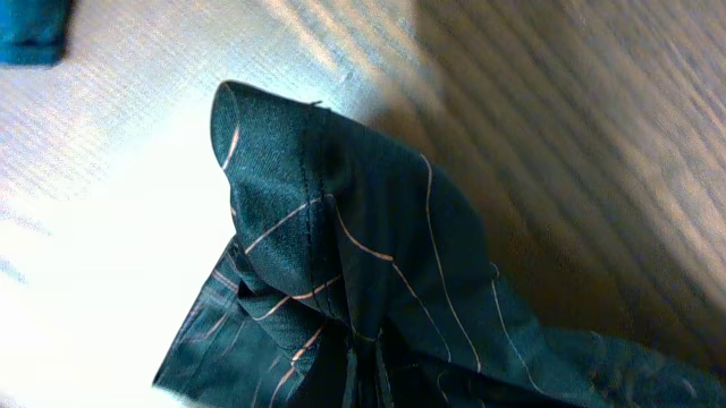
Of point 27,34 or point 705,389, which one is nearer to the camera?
point 27,34

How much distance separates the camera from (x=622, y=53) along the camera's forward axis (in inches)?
6.50

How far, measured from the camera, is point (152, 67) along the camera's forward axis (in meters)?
0.185

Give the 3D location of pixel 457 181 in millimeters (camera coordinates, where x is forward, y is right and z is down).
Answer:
(194, 48, -12)

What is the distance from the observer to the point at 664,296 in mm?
209

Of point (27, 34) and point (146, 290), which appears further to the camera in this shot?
point (146, 290)

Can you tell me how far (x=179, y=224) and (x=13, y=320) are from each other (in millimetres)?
161

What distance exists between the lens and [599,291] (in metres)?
0.212

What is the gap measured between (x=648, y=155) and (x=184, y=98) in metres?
0.236

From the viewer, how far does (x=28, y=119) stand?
0.660 feet

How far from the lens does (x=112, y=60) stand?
0.185 metres

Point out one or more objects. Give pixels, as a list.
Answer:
- bunched cloth (339, 272)

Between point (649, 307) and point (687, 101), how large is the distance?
0.118 meters

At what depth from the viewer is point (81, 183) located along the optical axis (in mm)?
214

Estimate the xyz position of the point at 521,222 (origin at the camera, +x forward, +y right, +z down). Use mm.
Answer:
(200, 84, 10)

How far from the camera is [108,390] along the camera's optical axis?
0.280 m

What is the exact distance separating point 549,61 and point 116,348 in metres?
0.328

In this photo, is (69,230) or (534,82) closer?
(534,82)
